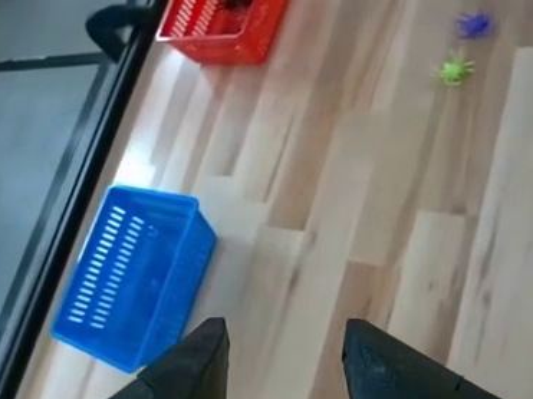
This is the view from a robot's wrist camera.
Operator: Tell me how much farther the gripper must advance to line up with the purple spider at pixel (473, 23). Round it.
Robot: 0.33 metres
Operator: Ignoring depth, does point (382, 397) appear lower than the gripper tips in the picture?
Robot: Yes
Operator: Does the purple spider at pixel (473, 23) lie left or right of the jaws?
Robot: Right
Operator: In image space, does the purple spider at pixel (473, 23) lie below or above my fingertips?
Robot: Above
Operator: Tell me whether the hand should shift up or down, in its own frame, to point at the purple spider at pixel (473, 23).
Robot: Up
